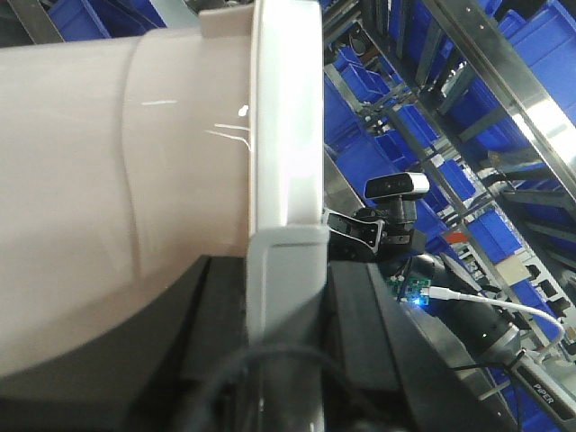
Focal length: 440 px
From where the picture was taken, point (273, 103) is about 4 inches away.
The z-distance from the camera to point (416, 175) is 19 inches.
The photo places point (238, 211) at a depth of 4 inches.
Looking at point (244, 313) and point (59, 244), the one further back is point (59, 244).
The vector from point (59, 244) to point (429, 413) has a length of 4 inches.
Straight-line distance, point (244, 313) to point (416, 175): 16 inches.
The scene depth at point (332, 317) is 3 inches.
